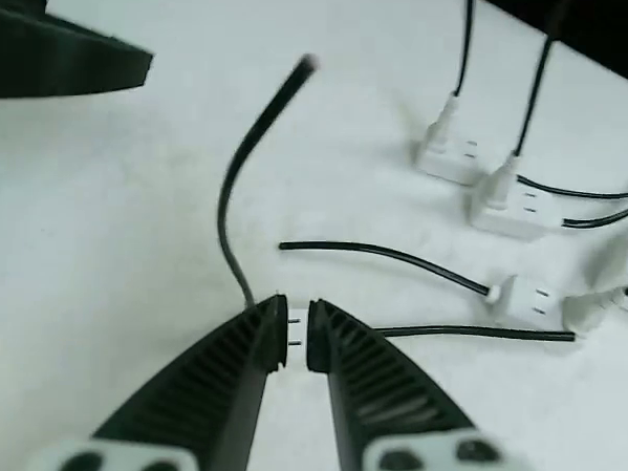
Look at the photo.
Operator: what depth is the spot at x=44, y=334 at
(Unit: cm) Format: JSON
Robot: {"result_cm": 24.8}
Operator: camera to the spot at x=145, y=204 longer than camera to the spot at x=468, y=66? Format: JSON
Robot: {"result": false}
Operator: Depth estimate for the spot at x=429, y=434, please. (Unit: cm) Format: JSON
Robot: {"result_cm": 8.1}
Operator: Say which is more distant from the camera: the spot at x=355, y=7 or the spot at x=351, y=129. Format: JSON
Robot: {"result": "spot at x=355, y=7"}
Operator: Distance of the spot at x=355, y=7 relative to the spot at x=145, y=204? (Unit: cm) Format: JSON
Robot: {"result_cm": 26.4}
